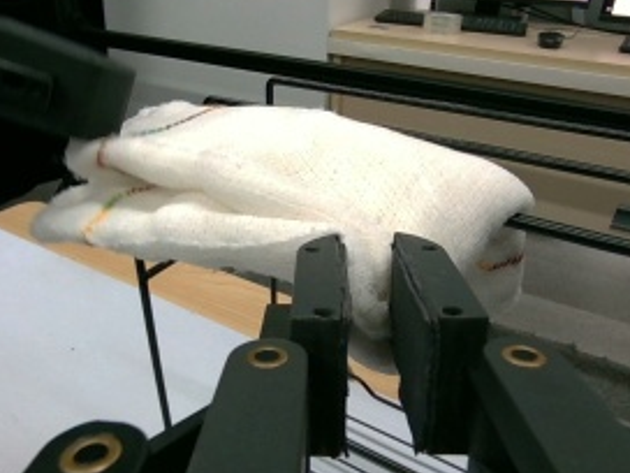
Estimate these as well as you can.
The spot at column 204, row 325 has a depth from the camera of 49.5cm.
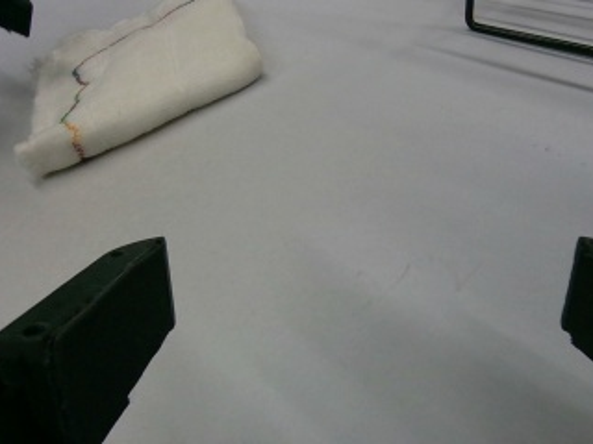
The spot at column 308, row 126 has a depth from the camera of 20.4cm.
